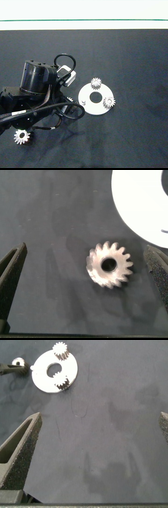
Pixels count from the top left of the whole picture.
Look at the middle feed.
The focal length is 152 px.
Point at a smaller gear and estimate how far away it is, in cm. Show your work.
Position in the image: (109, 264)
Opposite edges: (95, 247), (122, 281)
Apparent size = √((122 − 95)² + (281 − 247)²) = 43 px
True size ≈ 4.5 cm
Distance from the camera = focal length × true size / apparent size = 152 × 4.5 / 43 = 15.9 cm
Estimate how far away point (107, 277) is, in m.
0.16
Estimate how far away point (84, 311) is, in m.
0.17
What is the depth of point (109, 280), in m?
0.16
